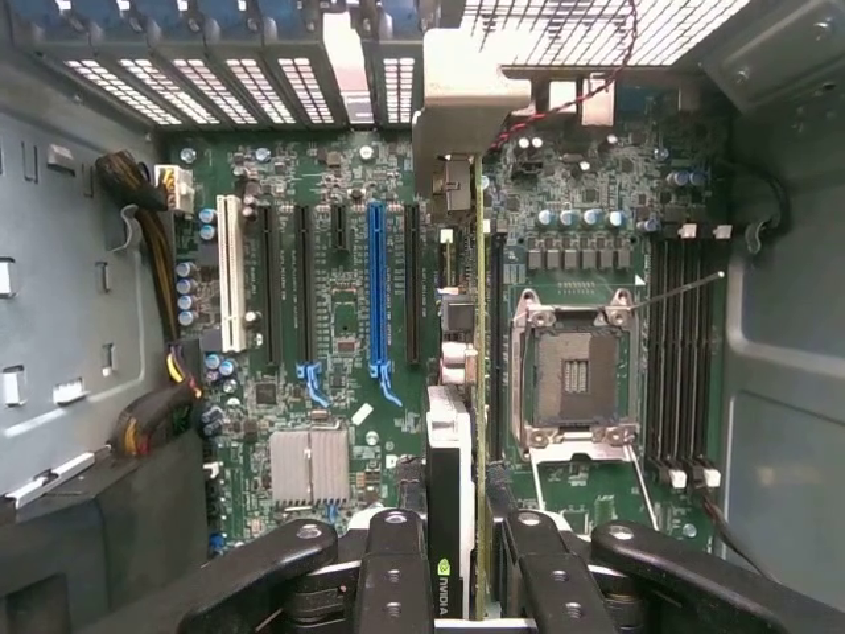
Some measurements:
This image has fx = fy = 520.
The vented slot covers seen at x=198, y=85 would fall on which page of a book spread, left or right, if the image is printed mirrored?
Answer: right
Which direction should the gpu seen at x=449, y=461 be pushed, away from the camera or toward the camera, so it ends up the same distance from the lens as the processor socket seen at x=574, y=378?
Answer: away from the camera
